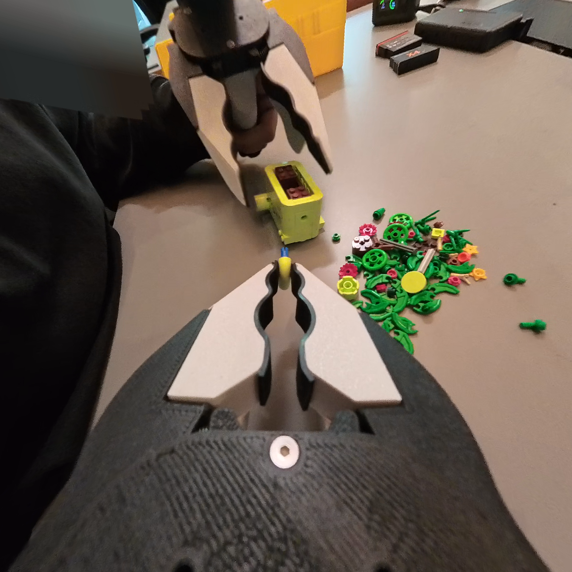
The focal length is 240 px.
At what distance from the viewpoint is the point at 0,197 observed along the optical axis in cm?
16.0

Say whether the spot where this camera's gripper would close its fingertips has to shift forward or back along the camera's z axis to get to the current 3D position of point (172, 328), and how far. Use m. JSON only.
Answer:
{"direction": "forward", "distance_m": 0.053}

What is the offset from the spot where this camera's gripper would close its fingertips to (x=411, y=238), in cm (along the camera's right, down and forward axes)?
(10.1, -2.4, 4.1)

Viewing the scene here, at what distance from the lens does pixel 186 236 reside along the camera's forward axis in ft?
0.87

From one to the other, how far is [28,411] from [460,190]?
36.6 cm

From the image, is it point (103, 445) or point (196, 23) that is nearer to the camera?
point (103, 445)

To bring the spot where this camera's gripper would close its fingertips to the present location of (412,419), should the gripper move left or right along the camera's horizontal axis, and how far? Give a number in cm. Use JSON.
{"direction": "right", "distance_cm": 3.1}

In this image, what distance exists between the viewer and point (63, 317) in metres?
0.19

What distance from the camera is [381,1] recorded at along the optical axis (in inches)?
16.94

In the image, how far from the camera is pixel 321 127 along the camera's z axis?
0.18 meters

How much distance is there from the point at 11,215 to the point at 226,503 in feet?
0.76

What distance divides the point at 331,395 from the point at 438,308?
0.433 ft

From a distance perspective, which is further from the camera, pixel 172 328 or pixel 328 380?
pixel 172 328

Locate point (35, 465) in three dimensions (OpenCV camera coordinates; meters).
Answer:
(-0.158, 0.113, 0.151)

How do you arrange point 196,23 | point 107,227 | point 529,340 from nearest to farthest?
point 529,340 → point 196,23 → point 107,227

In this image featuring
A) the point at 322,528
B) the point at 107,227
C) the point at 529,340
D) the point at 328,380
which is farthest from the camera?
the point at 107,227

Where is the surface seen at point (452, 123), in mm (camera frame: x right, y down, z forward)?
(182, -177, 262)

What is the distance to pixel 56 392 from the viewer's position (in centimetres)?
17.2

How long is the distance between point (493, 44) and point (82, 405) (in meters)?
0.61

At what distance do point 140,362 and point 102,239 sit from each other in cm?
13.2

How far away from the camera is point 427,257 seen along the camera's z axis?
0.17 meters

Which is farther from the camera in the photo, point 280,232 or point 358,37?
point 358,37

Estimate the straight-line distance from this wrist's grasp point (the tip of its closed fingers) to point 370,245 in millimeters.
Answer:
79

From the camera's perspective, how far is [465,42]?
0.33 meters

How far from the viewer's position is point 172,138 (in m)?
0.28

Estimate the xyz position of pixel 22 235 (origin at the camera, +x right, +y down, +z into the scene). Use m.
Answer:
(-0.186, -0.036, 0.169)

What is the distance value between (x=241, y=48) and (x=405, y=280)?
21.0cm
